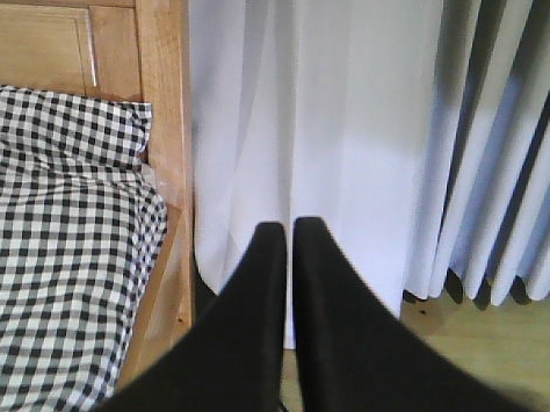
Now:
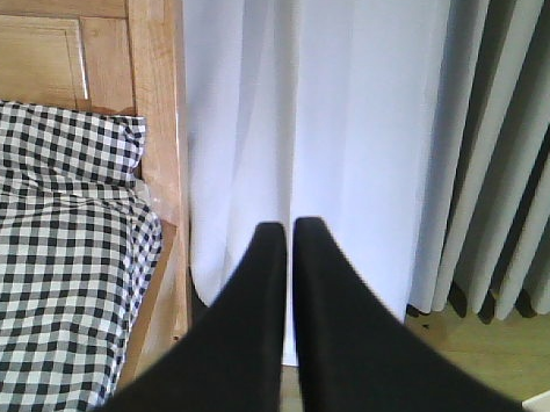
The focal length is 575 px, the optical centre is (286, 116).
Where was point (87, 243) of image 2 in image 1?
[97, 220]
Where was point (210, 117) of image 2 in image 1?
[213, 106]
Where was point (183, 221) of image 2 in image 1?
[188, 205]
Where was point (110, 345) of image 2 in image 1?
[120, 315]
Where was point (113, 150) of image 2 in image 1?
[120, 134]
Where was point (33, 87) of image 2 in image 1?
[44, 74]
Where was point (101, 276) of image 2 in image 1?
[111, 251]
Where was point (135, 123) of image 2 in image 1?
[141, 109]
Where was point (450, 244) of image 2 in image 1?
[446, 231]
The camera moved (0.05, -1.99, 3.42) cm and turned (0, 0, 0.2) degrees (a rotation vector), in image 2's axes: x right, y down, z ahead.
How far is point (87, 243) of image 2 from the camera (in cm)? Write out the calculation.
In image 1: (97, 220)
Lens distortion: small
With the camera's turn undone = (97, 220) rotated by (0, 0, -0.2) degrees = (97, 221)
Shift in y = 221 − 243 = -22 px
Pixels from centre = 221 − 116 = 105 px
Depth = (focal length × move down − pixels from centre × move ahead) / shift = (575 × (-1.99) − 105 × 3.42) / (-22) = (-1144.25 − 359.1) / (-22) = -1503.35 / (-22) = 68.3 cm
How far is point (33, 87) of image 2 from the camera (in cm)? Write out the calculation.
In image 1: (44, 74)
Lens distortion: small
With the camera's turn undone = (44, 74) rotated by (0, 0, -0.2) degrees = (44, 75)
Shift in y = 75 − 87 = -12 px
Pixels from centre = 75 − 116 = -41 px
Depth = (focal length × move down − pixels from centre × move ahead) / shift = (575 × (-1.99) − (-41) × 3.42) / (-12) = (-1144.25 − (-140.22)) / (-12) = -1004.03 / (-12) = 83.7 cm
